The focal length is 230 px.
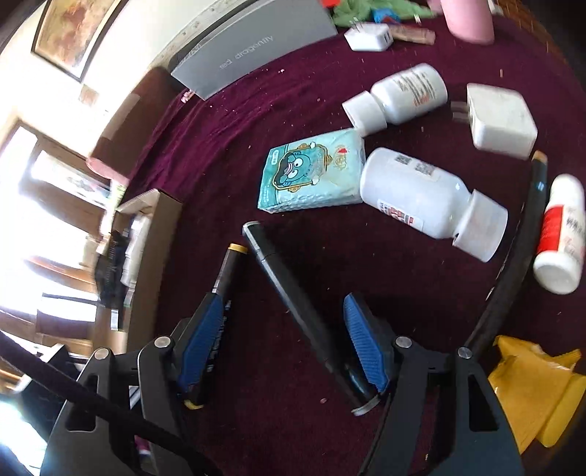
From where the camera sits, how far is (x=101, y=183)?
7.737ft

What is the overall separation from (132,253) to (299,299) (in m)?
0.23

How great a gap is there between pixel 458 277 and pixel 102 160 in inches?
58.74

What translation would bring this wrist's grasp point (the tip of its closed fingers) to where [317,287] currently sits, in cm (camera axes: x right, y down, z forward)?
(2.0, -0.9, 0.2)

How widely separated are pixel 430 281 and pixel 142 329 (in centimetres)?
25.9

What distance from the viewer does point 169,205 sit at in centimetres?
23.8

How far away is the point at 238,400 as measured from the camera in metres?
0.13

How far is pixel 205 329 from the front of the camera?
9.0cm

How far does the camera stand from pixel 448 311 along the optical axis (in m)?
0.09

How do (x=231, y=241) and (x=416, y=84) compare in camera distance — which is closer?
(x=416, y=84)

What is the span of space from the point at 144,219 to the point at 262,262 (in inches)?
7.74

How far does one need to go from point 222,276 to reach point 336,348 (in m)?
0.09

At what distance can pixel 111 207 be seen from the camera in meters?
1.95

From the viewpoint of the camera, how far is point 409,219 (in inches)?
3.71

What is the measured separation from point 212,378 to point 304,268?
0.12m

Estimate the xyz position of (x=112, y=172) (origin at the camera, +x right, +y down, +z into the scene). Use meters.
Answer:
(-1.027, -0.418, 1.046)

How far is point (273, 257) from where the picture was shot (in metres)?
0.14

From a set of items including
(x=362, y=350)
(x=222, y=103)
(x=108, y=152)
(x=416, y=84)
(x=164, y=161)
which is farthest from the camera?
(x=108, y=152)

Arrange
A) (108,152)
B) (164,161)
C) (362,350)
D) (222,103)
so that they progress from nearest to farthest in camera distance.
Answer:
(362,350) → (222,103) → (164,161) → (108,152)

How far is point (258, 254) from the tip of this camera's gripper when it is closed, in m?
0.03

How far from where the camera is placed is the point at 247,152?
216 mm

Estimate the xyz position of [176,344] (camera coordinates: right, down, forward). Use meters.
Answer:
(-0.042, 0.041, 0.077)

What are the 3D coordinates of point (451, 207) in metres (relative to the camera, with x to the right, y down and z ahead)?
(0.074, -0.015, 0.076)

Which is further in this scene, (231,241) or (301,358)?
(231,241)

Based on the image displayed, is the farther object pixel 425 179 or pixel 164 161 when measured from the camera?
pixel 164 161

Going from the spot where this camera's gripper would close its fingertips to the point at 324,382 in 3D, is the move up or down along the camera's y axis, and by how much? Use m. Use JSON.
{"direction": "down", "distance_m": 0.044}

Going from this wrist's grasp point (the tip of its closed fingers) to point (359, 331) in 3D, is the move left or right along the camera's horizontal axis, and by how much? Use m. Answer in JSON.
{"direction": "right", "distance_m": 0.032}
